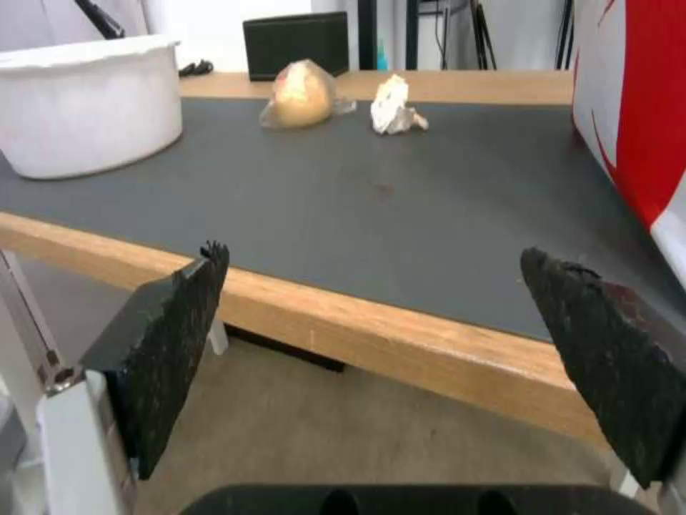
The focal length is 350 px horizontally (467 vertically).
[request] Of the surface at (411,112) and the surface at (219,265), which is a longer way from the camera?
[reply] the surface at (411,112)
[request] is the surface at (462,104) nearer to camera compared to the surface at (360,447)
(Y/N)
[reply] Y
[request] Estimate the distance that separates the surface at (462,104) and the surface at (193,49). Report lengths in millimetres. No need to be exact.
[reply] approx. 828 mm
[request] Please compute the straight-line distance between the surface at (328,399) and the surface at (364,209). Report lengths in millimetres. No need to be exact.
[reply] approx. 965 mm
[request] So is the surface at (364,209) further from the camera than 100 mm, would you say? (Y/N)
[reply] Y
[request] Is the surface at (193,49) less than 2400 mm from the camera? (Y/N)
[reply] Y
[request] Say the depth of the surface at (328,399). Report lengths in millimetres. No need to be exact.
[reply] approx. 1172 mm
